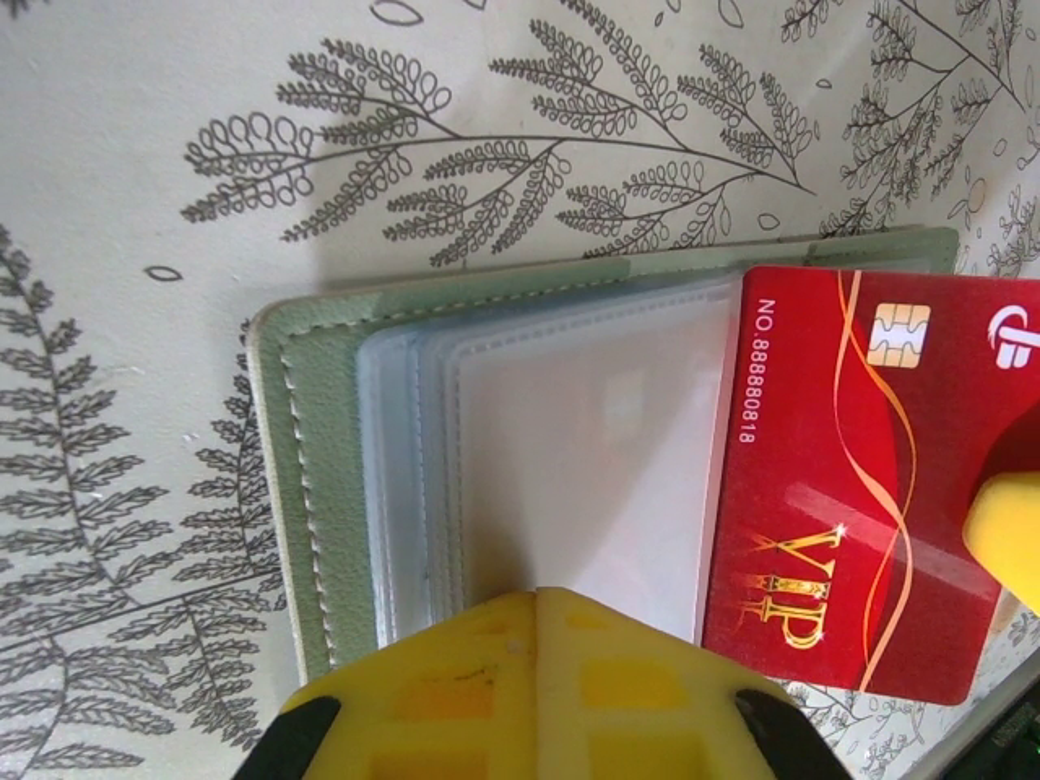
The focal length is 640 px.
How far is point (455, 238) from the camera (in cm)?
8.5
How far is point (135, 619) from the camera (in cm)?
7.5
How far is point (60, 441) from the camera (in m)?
0.066
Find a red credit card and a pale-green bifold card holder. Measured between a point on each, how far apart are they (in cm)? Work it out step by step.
Red credit card: pixel (886, 389), depth: about 10.4 cm
Pale-green bifold card holder: pixel (304, 340), depth: about 7.2 cm
Gap across the image: about 8.5 cm
Depth gap = 10.4 - 7.2 = 3.2 cm
Distance = sqrt(gap across the image^2 + depth gap^2) = sqrt(8.5^2 + 3.2^2) = 9.1 cm
